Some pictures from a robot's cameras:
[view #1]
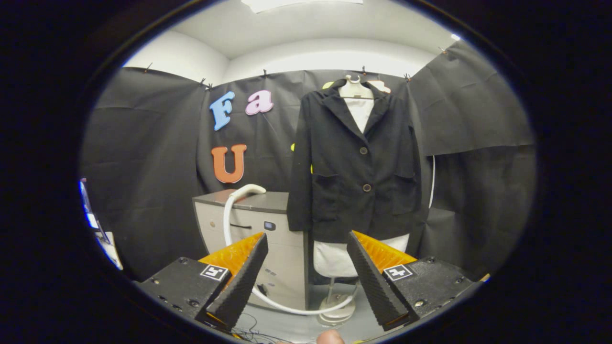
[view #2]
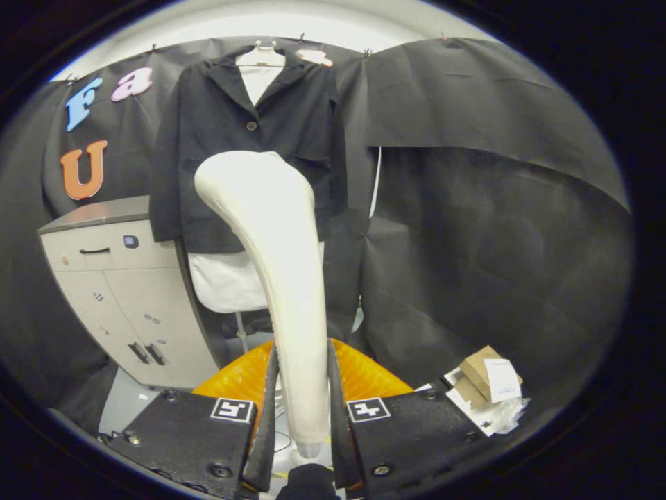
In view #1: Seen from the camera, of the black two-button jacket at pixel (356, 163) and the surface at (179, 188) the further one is the surface at (179, 188).
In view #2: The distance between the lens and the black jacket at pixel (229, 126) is thirty-four centimetres.
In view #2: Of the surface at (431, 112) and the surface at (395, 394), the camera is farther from the surface at (431, 112).
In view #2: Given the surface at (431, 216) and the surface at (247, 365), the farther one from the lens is the surface at (431, 216).
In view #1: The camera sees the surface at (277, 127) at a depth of ninety-four centimetres.
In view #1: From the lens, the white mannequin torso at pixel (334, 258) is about forty-four centimetres away.
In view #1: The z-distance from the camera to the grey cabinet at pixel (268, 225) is fifty-one centimetres.
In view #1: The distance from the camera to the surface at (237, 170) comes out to ninety-six centimetres.
